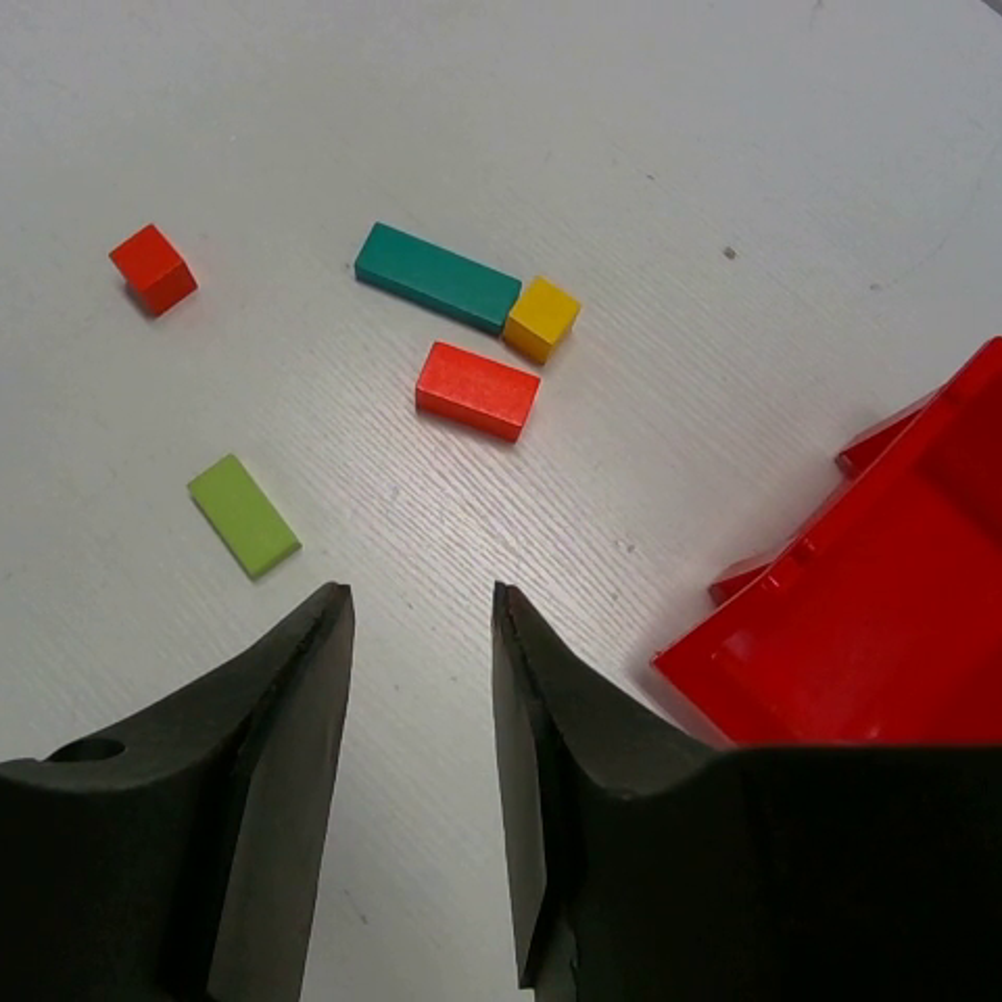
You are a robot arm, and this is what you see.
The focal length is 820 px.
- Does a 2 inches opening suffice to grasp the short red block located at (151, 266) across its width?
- Yes.
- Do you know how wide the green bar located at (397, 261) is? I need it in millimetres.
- 28 millimetres.
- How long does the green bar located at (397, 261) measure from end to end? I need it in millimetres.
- 74 millimetres.
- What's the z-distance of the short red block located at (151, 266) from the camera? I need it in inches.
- 14.2 inches.
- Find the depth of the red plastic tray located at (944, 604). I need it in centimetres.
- 36.5 centimetres.
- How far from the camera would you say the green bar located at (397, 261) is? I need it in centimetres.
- 38.0 centimetres.
